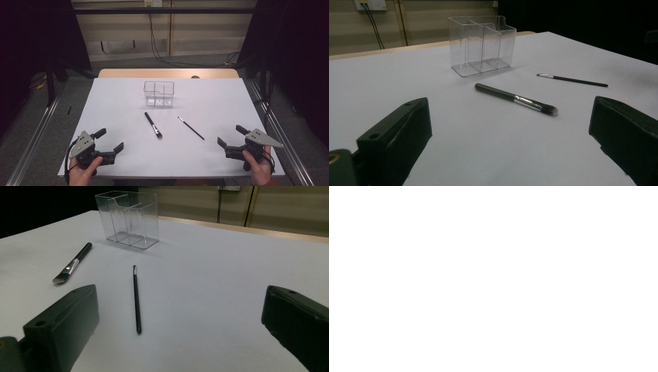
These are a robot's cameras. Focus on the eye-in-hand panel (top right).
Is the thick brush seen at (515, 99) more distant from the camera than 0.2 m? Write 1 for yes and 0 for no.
1
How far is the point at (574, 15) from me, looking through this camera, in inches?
Somewhere near 43.0 in.
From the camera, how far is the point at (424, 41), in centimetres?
149.6 cm.
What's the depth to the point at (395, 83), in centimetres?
The depth is 29.8 cm.
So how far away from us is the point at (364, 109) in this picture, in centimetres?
Its depth is about 23.7 cm.
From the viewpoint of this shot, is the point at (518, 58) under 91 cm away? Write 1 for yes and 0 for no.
1
